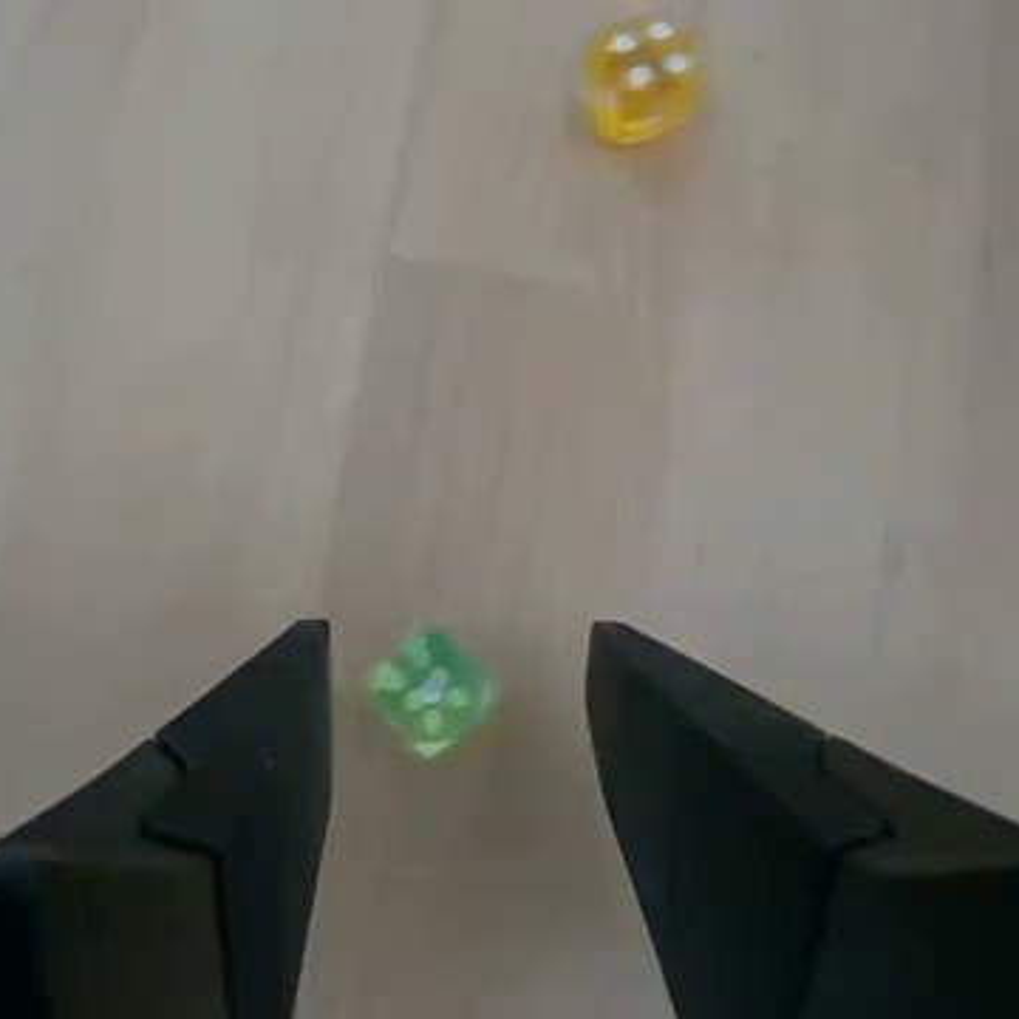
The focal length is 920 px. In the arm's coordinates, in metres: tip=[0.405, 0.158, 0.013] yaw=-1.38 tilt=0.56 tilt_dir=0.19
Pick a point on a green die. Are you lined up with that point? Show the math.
Green die: pixel (425, 694)
Spot straight below the gripper: (463, 665)
Gap right in the image: about -0.006 m
Gap up in the image: about -0.004 m
Image right, in the arm's axes = (cos(yaw), sin(yaw)) = (cos(-1.38), sin(-1.38)) = (0.190, -0.982)
Image up, in the arm's axes = (-sin(yaw), cos(yaw)) = (0.982, 0.190)
Move = gap right * image right + gap up * image up = -0.006 * (0.190, -0.982) + (-0.004) * (0.982, 0.190) = (-0.005, 0.005) m
Target = tip + move = (0.405, 0.158) + (-0.005, 0.005) = (0.400, 0.163) m
Distance to move = sqrt((-0.005)^2 + 0.005^2) = 0.007 m
Lined up (within 0.02 m)? 0.007 < 0.02, so yes
